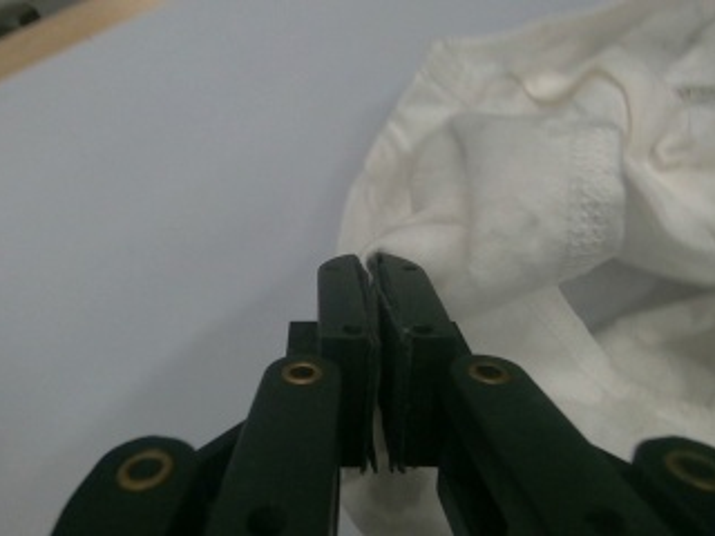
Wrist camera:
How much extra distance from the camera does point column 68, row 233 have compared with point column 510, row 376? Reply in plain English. Point column 68, row 233 is 0.123m farther back.
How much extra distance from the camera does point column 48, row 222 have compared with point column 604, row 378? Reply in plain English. Point column 48, row 222 is 0.061m farther back.
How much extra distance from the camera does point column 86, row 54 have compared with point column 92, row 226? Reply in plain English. Point column 86, row 54 is 0.075m farther back.
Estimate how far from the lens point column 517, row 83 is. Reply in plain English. The camera is 0.220m from point column 517, row 83.
